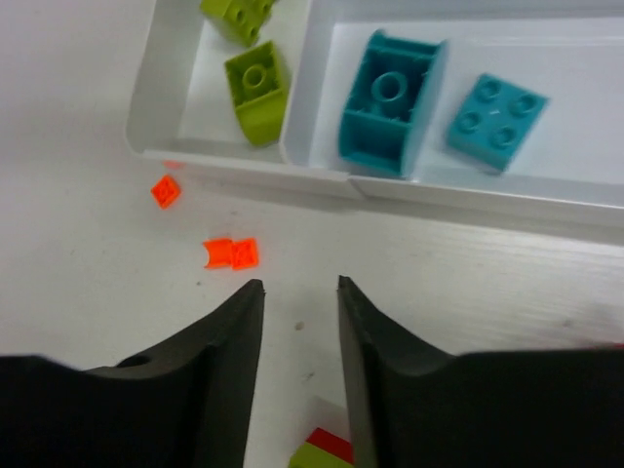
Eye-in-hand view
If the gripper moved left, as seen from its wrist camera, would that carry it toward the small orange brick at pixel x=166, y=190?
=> Yes.
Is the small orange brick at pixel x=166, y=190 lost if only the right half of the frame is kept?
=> Yes.
